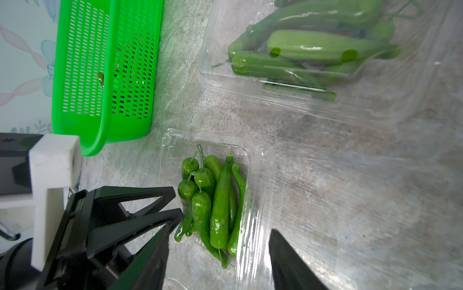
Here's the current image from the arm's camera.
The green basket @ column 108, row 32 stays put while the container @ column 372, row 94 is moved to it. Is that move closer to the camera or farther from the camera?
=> Farther.
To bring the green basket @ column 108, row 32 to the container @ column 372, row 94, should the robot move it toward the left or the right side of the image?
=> Right.
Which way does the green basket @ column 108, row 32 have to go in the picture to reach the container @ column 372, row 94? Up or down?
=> Down.
